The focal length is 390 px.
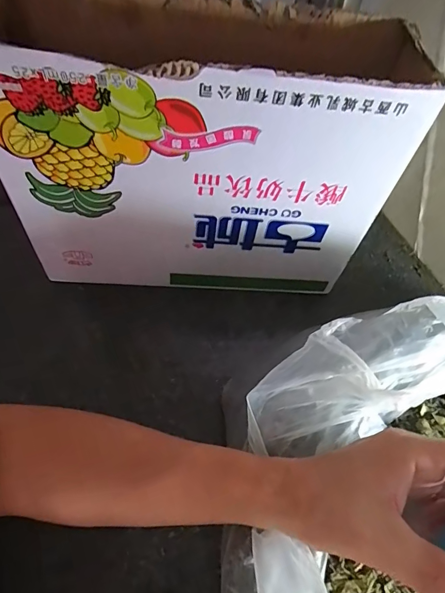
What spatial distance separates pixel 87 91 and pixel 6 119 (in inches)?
2.78

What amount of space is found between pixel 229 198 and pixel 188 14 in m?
0.154

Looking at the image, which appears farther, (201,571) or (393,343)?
(201,571)

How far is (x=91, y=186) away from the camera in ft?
1.167

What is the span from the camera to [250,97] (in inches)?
11.32

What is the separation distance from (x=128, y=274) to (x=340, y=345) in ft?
0.933

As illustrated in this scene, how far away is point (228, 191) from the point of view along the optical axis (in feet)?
1.190

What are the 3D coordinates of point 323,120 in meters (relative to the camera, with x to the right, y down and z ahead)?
(0.076, -0.131, 0.304)

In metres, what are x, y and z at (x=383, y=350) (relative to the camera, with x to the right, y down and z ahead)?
(0.117, 0.040, 0.278)

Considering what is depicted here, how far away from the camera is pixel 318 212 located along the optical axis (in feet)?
1.261

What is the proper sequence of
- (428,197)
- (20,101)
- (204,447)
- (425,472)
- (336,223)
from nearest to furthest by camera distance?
(425,472)
(204,447)
(20,101)
(336,223)
(428,197)

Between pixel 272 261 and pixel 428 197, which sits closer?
pixel 272 261

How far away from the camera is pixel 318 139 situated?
0.319m

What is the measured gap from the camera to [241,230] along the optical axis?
1.327 feet

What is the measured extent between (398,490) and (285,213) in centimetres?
26.5

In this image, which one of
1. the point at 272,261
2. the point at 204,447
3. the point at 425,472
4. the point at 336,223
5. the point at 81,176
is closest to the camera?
the point at 425,472

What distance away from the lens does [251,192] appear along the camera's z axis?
36.2cm

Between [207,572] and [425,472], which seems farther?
[207,572]

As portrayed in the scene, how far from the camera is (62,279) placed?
465 mm

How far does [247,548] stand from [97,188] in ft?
1.026

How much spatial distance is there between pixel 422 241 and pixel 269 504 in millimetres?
470

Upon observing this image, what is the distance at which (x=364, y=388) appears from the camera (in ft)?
0.799

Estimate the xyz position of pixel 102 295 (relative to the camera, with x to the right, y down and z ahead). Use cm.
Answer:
(-14.5, 0.0, 47.2)
